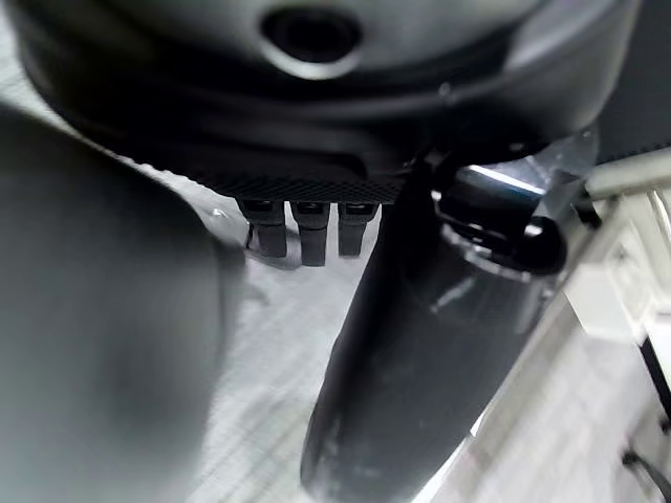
<question>depth of the spot at (506,409)
A: 72.9 inches
B: 16.6 inches
C: 8.0 inches
D: 34.8 inches</question>
<answer>D: 34.8 inches</answer>
<question>Tell me how much more distant the spot at (232,433) is than the spot at (179,147).
A: 20.5 inches
B: 5.6 inches
C: 39.3 inches
D: 10.7 inches</question>
<answer>A: 20.5 inches</answer>
<question>Distance of the spot at (367,437) from the lens?
A: 1.4 inches
B: 2.9 inches
C: 0.7 inches
D: 5.7 inches</question>
<answer>B: 2.9 inches</answer>
<question>How distant is the spot at (367,437) from the spot at (566,106)?
A: 3.0 inches
B: 4.9 inches</question>
<answer>A: 3.0 inches</answer>
<question>What's the distance from my viewpoint to the spot at (594,416)?
A: 226.5 inches
B: 41.8 inches
C: 73.4 inches
D: 129.0 inches</question>
<answer>B: 41.8 inches</answer>
<question>Check which of the spot at (572,454) and the spot at (566,106) is farther from the camera.
A: the spot at (572,454)
B: the spot at (566,106)</question>
<answer>A: the spot at (572,454)</answer>
